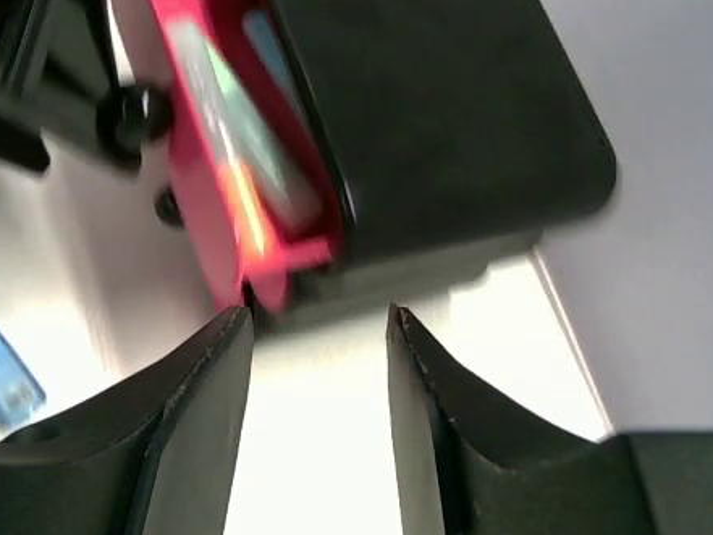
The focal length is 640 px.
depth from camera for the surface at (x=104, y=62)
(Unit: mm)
270 mm.

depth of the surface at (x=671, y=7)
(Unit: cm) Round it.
45 cm.

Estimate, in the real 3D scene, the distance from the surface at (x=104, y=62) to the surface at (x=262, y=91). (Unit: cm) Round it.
8 cm.

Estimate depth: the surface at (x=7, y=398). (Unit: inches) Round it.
13 in.

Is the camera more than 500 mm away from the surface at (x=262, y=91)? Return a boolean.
False

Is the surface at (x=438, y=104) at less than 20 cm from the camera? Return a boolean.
False

